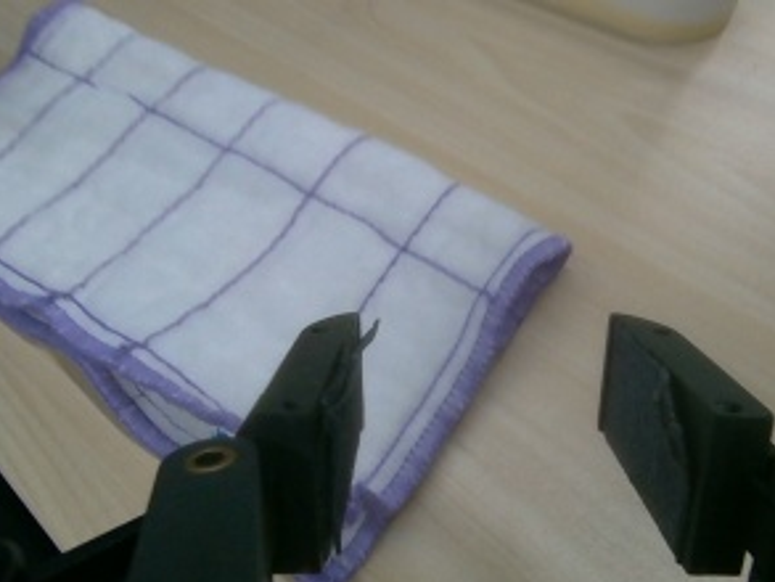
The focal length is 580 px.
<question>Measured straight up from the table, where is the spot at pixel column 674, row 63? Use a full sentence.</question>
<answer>Measured up from the table, the spot at pixel column 674, row 63 is at 0.0 cm.</answer>
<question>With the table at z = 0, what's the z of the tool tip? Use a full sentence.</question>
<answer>To bring its tips level with the table, the hand must descend 6.8 cm.</answer>
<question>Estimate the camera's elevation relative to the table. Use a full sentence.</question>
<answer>The lens's height over the table is 16.7 cm.</answer>
